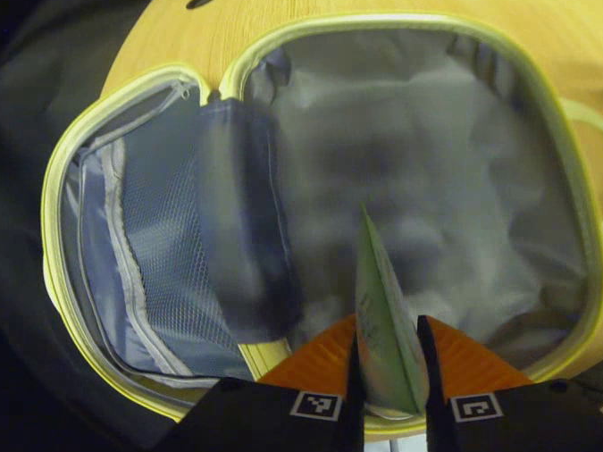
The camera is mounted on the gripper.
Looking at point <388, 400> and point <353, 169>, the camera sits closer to point <388, 400>.
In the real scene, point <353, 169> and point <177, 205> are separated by 0.14 meters, point to point.
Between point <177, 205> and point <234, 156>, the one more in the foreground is point <234, 156>.
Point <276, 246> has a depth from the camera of 0.18 meters.
